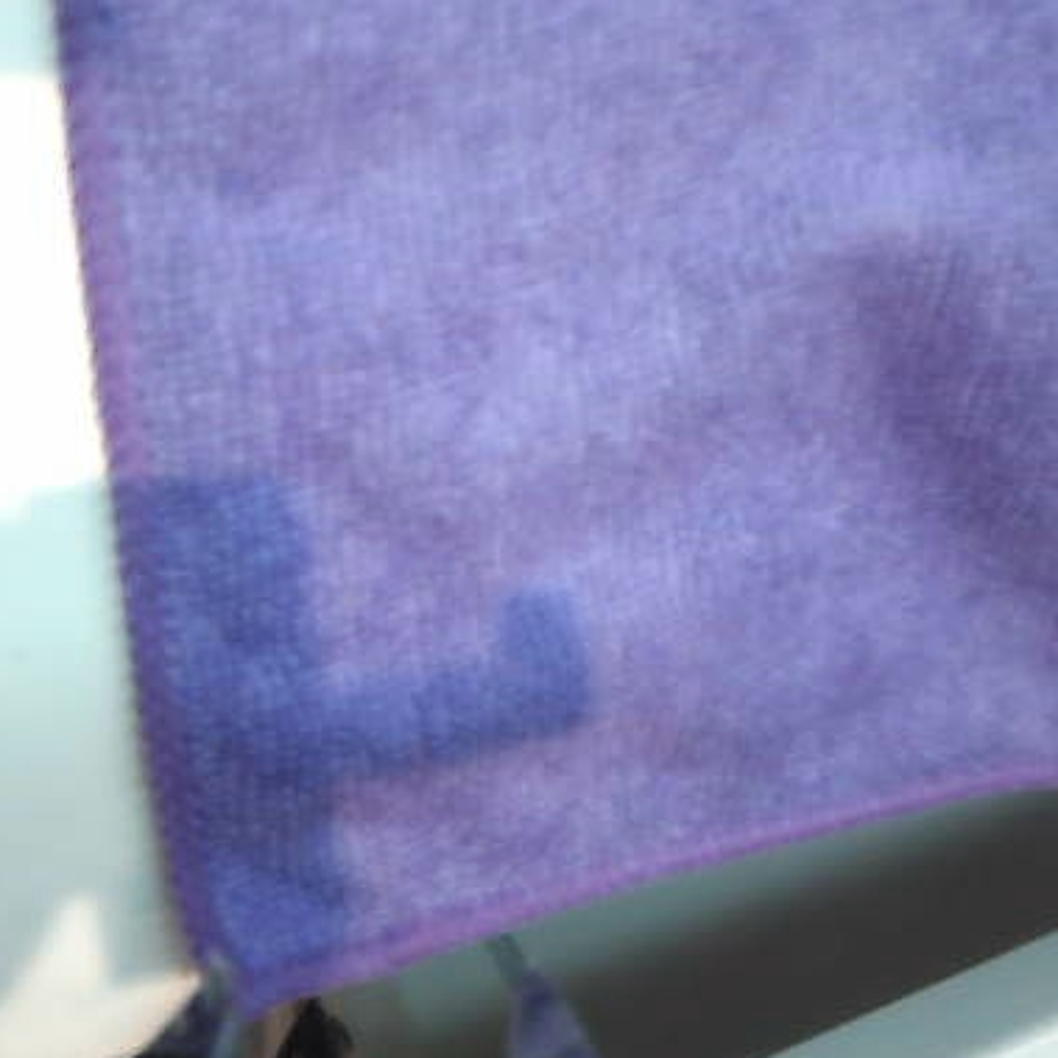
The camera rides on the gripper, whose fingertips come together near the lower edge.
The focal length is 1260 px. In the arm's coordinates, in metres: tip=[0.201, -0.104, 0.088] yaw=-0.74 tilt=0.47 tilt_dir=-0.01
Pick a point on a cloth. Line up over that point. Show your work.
Cloth: at (735, 319)
Where the gripper would land: (239, 724)
Error right in the image ≈ 0.065 m
Error up in the image ≈ 0.049 m
Image right, in the arm's axes = (cos(yaw), sin(yaw)) = (cos(-0.74), sin(-0.74)) = (0.738, -0.674)
Image up, in the arm's axes = (-sin(yaw), cos(yaw)) = (0.674, 0.738)
Move = error right × image right + error up × image up = 0.065 × (0.738, -0.674) + 0.049 × (0.674, 0.738) = (0.081, -0.008) m
Target = tip + move = (0.201, -0.104) + (0.081, -0.008) = (0.282, -0.112) m
Distance to move = √(0.081² + (-0.008)²) = 0.081 m
Lined up before moving (within 0.02 m)? 0.081 ≥ 0.02, so no
